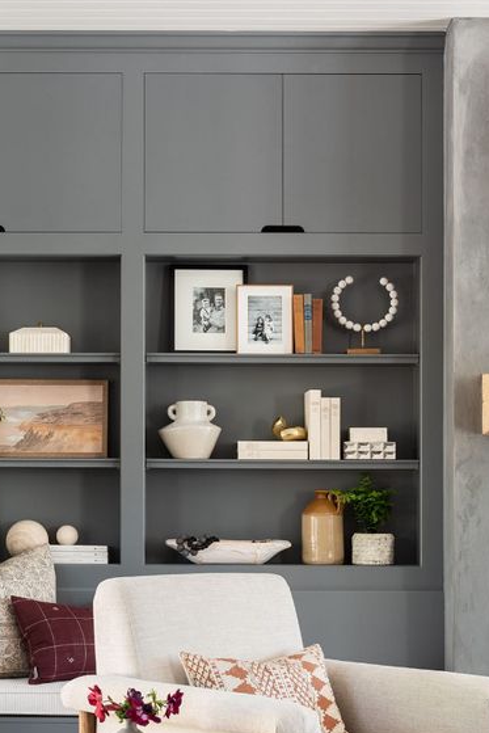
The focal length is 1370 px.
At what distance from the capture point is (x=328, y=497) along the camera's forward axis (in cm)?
505

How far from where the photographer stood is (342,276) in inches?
207

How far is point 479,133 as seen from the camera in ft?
15.9

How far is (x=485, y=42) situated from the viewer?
16.0 feet

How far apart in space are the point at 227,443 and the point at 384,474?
602 millimetres

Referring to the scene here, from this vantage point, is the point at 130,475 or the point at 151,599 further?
the point at 130,475

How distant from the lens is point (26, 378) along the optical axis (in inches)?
203

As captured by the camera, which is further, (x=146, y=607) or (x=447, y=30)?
(x=447, y=30)

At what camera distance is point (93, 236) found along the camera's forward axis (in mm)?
4932

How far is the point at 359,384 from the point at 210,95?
1203 millimetres

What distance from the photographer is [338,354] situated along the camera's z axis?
16.6 feet

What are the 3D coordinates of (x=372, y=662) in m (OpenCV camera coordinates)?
(0.45, 1.04, 4.76)

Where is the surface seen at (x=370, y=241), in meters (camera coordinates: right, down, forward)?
(0.45, -0.44, 4.99)

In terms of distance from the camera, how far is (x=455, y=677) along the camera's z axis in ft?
11.9

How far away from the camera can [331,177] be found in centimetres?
501

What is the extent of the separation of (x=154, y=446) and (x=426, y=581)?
3.72ft

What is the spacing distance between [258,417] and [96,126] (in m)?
1.23

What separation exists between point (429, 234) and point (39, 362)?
4.89ft

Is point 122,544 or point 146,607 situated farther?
point 122,544

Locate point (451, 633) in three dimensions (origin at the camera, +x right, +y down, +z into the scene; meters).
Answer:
(0.72, 0.92, 4.71)

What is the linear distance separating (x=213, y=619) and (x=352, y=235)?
1758 mm
